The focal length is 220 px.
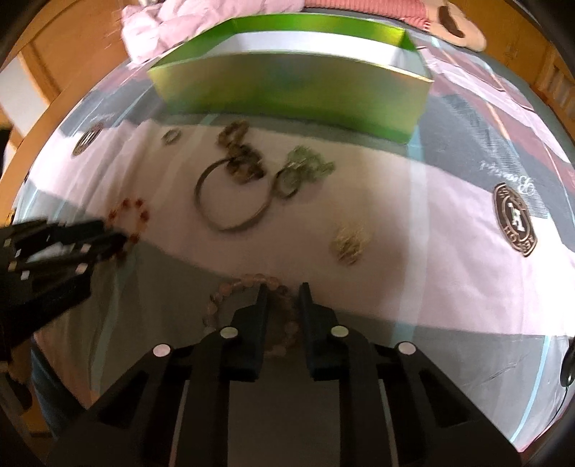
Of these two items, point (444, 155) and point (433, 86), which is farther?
point (433, 86)

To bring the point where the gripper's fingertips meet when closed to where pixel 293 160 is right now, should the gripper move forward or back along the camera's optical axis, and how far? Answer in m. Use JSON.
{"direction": "forward", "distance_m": 0.025}

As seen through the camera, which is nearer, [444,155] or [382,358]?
[382,358]

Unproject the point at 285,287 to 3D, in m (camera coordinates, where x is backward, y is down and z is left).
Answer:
(-0.130, 0.032, 0.000)

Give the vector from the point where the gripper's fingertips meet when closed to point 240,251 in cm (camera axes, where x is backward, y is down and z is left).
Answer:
(-1.3, -2.5, 3.0)

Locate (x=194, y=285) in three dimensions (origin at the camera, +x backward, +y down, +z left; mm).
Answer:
(-135, 34, 59)

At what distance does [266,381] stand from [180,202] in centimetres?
14.4

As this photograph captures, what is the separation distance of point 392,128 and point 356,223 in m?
0.097

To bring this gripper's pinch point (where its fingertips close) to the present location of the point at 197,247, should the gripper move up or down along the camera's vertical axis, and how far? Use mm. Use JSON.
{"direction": "up", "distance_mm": 27}

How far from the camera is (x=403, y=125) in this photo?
0.498 ft

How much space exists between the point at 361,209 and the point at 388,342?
9.0 centimetres

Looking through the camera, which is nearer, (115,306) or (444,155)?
(115,306)

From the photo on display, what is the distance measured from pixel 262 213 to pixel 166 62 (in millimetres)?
226

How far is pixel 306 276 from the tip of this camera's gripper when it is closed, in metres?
0.016

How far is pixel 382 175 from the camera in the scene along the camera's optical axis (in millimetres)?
158

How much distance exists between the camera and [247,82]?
0.532 feet

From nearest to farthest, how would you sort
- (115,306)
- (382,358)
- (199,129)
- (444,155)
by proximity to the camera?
(382,358), (115,306), (444,155), (199,129)

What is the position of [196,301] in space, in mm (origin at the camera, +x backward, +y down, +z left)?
(-130, 44, 56)

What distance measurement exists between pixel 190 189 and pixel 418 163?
19.4 cm

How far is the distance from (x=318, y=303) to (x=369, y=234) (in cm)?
5.6

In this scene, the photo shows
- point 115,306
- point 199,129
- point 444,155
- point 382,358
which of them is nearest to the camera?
point 382,358

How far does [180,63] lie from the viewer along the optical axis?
0.148 metres

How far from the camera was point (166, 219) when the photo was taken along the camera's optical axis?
15.7 cm

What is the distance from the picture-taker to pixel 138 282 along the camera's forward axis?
0.138 metres

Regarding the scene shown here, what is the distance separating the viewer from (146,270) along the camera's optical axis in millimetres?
141

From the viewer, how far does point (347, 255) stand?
13.3 cm

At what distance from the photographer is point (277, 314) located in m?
0.124
